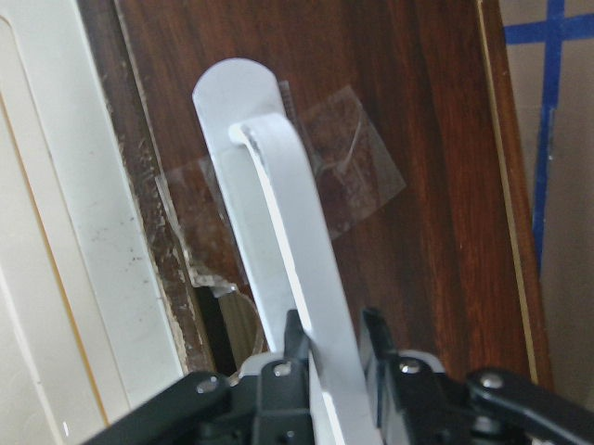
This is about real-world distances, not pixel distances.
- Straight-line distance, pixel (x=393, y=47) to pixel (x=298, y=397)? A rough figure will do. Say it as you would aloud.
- One hundred eighty-one millimetres.
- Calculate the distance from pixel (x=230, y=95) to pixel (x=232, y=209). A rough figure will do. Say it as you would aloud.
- Forty-one millimetres.
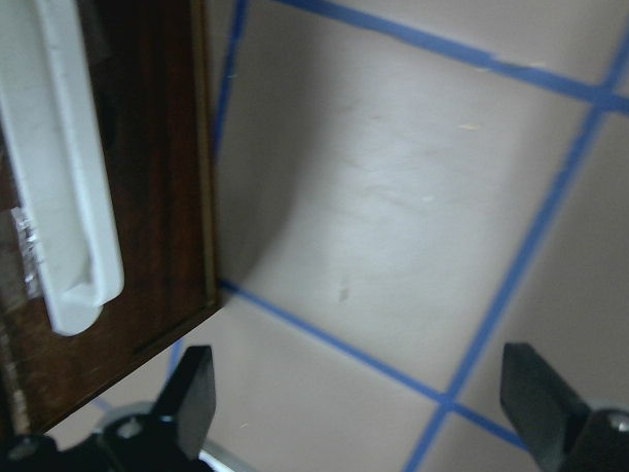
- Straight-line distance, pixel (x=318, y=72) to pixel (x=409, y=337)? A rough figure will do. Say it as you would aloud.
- Two hundred four millimetres.
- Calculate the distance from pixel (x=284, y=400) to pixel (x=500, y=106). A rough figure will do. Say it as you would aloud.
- Three hundred five millimetres.
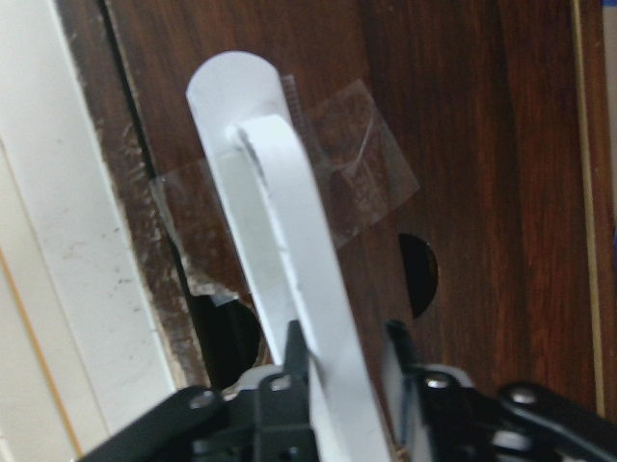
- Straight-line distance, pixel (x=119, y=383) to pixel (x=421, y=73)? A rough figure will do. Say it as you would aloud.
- One hundred sixty-one millimetres.
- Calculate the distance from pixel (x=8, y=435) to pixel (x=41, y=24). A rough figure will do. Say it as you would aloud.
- One hundred thirty-nine millimetres.
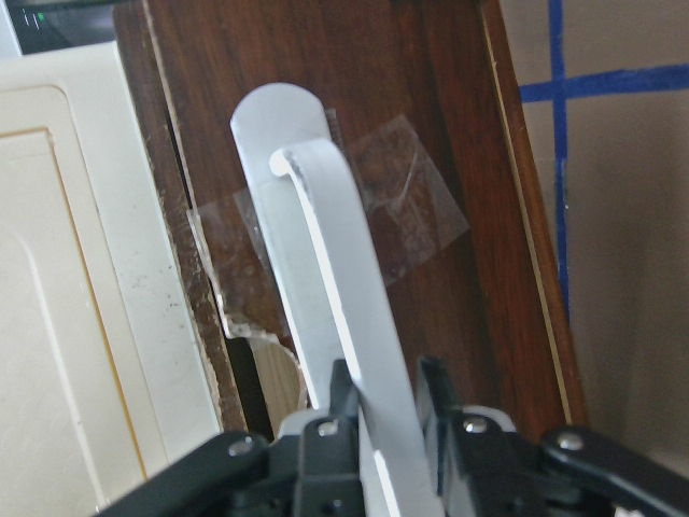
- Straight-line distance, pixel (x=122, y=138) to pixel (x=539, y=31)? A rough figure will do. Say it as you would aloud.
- Two hundred nineteen millimetres.
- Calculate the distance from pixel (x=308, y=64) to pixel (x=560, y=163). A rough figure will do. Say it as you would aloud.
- One hundred forty-five millimetres.
